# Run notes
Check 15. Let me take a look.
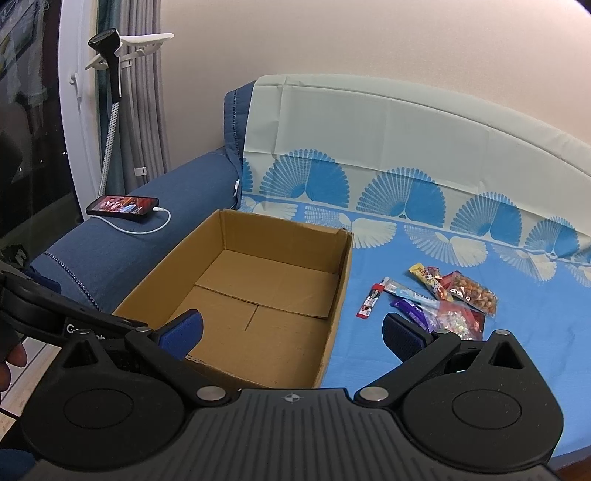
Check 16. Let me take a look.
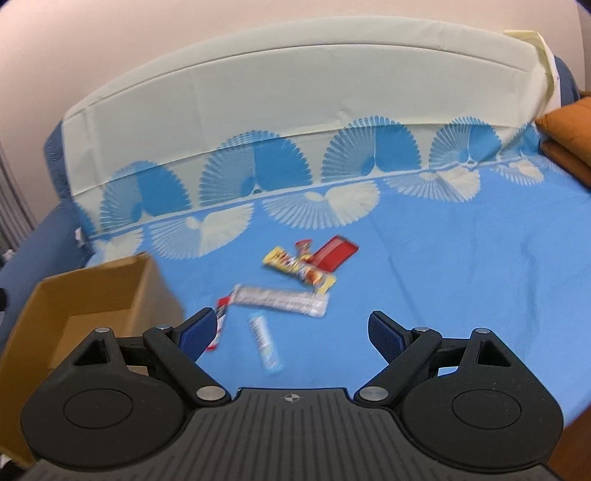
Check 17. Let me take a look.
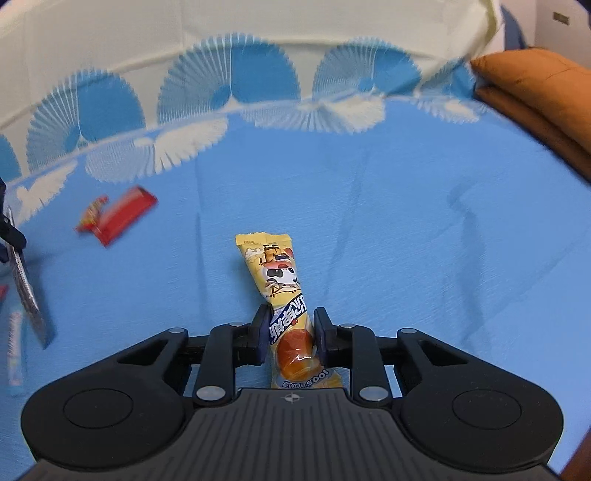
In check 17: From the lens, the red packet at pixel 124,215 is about 10.2 inches away.
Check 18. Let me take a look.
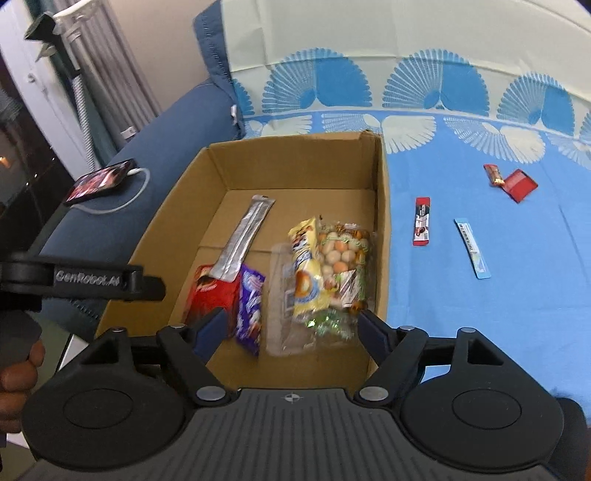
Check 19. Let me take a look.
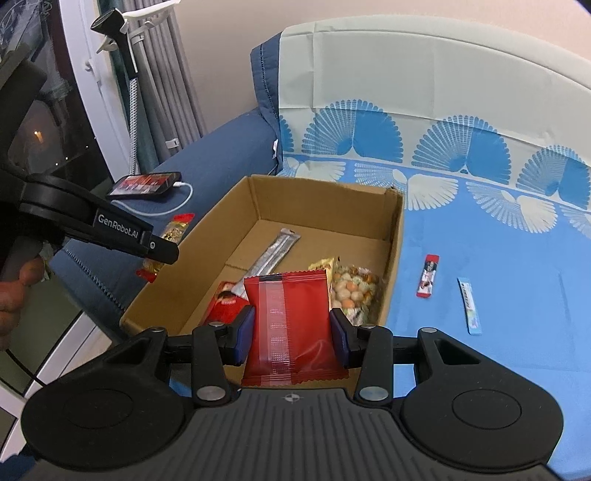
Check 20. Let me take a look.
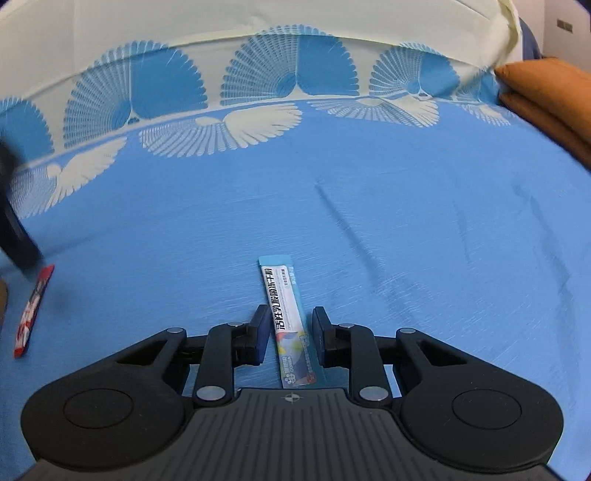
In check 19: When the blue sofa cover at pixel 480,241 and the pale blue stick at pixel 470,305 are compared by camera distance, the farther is the blue sofa cover.
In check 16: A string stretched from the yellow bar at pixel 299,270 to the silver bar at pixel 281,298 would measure 2.1 inches.
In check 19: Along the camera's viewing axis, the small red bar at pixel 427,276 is 16.3 inches out.
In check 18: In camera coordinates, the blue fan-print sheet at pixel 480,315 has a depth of 10.8 inches.
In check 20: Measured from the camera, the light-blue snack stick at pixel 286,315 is 5.7 inches away.
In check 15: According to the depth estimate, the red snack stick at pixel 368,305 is 19.9 inches from the camera.
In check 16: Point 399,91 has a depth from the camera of 21.8 inches.
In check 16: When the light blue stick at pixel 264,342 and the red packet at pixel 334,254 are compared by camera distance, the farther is the red packet.
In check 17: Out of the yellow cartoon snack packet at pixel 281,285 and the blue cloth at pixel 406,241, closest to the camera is the yellow cartoon snack packet.
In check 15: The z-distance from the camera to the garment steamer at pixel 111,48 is 20.6 inches.
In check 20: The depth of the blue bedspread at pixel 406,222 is 8.8 inches.
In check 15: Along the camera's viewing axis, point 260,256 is 23.0 inches out.
